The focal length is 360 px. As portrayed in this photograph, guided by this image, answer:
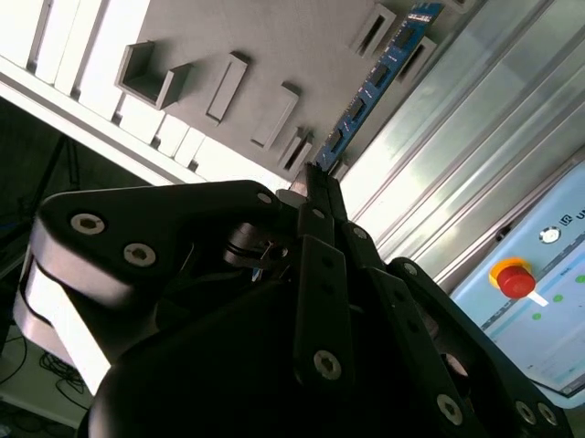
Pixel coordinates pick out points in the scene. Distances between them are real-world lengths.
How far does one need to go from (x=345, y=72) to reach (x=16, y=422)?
243.5 cm

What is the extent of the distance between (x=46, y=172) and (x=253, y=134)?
96.6 centimetres

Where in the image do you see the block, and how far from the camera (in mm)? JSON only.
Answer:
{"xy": [227, 88], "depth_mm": 291}

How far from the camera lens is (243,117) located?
310mm

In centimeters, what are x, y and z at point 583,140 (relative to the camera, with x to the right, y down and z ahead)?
(25.2, -6.5, 30.8)

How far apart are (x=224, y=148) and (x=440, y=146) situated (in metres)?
0.19

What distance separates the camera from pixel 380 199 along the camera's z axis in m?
0.35

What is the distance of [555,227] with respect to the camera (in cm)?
31.0

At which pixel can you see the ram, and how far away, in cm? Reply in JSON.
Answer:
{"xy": [375, 82], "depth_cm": 16.0}

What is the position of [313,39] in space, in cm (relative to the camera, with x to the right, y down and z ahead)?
(1.7, -13.7, 27.8)

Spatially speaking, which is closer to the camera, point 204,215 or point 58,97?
point 204,215

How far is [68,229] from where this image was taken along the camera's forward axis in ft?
0.22

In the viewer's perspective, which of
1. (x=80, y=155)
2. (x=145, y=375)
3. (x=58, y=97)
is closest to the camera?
(x=145, y=375)

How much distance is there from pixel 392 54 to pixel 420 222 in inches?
8.92

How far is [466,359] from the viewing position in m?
0.10

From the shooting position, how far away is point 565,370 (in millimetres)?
402

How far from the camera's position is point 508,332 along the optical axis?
1.230 feet

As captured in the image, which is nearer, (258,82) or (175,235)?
(175,235)

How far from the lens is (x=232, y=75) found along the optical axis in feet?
0.94
